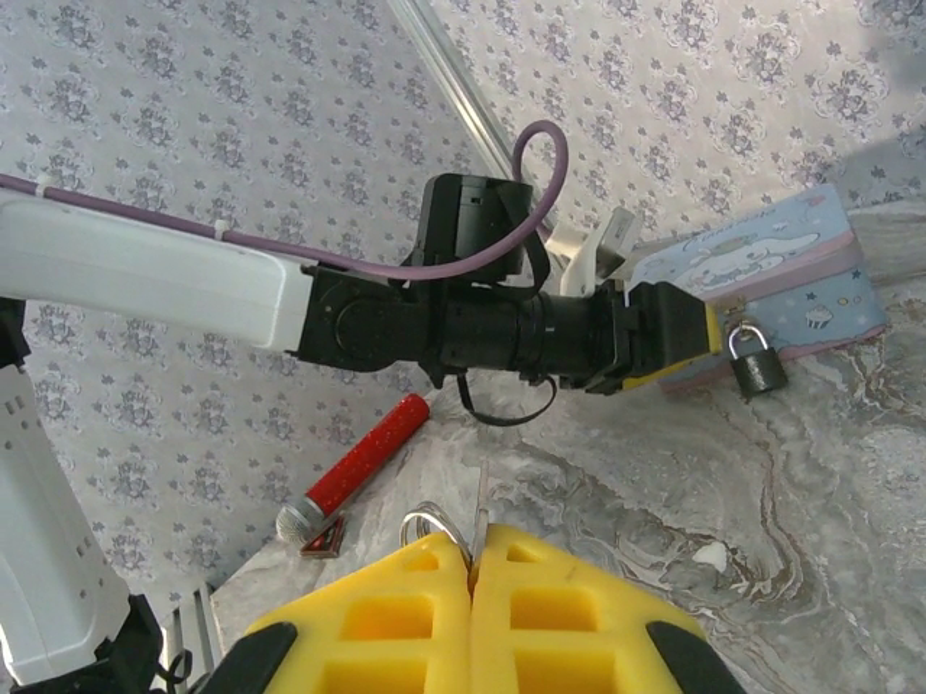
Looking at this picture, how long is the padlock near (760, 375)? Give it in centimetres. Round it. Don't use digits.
five centimetres
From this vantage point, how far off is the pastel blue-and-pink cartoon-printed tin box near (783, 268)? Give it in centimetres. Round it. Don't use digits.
forty centimetres
